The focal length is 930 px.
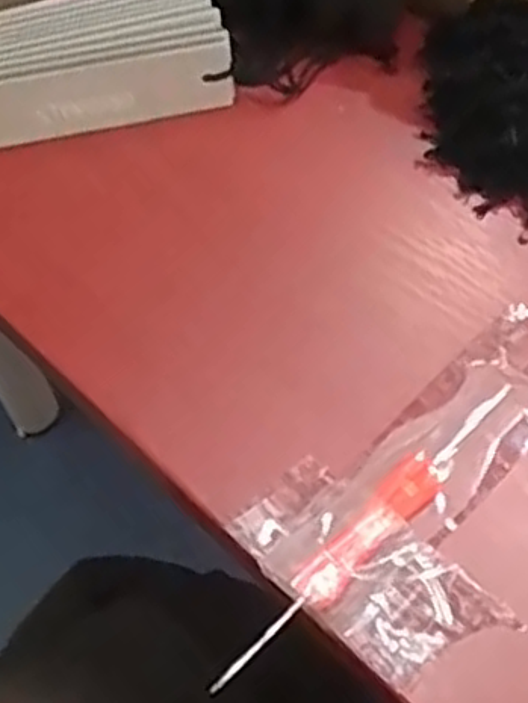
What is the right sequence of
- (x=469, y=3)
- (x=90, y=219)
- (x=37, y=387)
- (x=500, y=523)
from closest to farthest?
(x=500, y=523) → (x=90, y=219) → (x=469, y=3) → (x=37, y=387)

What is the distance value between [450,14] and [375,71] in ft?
0.15

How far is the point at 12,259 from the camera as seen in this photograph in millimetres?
389

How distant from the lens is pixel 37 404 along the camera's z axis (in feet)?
3.77

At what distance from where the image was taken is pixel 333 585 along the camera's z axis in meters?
0.30

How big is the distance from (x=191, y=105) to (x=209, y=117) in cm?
1.2

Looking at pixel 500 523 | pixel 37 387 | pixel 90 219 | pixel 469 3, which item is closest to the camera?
pixel 500 523

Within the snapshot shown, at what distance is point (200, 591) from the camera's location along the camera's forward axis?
42.9 centimetres

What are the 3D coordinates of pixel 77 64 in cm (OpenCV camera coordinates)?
(-8.2, -12.7, 40.4)

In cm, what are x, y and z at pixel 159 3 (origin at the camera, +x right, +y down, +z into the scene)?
(-4.8, -15.9, 41.7)

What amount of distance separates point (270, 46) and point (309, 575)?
250 millimetres

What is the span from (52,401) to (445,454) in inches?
35.15

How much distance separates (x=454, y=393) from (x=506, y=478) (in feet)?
0.12

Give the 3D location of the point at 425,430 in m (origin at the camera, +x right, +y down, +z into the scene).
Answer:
(0.058, 0.028, 0.334)

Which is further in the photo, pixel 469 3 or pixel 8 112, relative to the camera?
pixel 469 3

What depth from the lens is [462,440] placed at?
332 mm

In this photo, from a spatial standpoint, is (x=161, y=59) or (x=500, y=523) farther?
(x=161, y=59)

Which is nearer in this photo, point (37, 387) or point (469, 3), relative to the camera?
point (469, 3)

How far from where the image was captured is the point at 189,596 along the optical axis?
1.407ft

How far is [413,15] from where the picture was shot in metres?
0.44

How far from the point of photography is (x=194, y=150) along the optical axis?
1.331 feet

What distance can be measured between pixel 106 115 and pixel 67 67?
0.03 meters

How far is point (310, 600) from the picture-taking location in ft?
0.99
